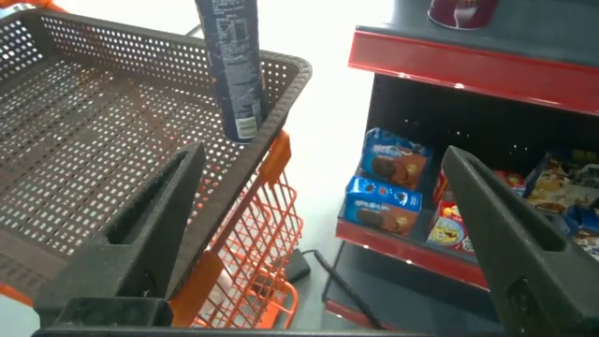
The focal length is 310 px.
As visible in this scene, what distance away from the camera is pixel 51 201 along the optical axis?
0.368 meters

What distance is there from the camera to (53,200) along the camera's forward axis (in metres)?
0.369

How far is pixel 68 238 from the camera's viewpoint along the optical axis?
13.38 inches

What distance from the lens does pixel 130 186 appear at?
1.252 feet

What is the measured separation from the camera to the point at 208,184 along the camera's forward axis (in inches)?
15.01

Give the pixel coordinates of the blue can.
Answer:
(233, 65)

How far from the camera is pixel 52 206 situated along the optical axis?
36.5 cm

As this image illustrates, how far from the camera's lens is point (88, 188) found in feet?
1.246
